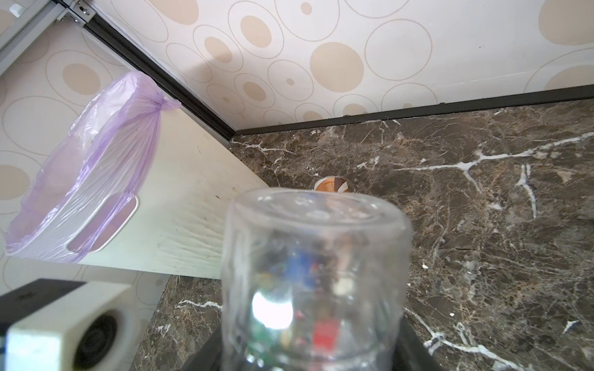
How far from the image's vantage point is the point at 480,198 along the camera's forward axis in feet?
0.994

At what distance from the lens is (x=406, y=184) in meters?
0.367

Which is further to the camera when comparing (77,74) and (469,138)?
(77,74)

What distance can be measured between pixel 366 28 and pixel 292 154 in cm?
27.9

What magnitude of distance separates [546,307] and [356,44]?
40.4 centimetres

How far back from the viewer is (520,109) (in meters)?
0.318

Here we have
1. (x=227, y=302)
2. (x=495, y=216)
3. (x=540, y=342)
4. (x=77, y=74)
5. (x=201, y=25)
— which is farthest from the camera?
(x=77, y=74)

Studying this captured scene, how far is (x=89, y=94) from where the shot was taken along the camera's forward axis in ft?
1.746

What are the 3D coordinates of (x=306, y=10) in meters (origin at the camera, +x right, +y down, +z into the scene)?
(0.016, -0.255, 0.359)

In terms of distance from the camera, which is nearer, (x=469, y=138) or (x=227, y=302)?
(x=227, y=302)

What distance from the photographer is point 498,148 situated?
314 mm

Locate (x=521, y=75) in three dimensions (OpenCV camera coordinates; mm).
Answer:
(338, -155, 327)

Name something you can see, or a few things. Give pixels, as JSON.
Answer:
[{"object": "clear bottle", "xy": [314, 280]}]

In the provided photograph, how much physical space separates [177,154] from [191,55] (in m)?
0.327

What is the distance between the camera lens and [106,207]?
272 millimetres

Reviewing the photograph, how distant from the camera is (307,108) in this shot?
561 millimetres

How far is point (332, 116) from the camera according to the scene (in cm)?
55.3

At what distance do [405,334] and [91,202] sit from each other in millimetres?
312
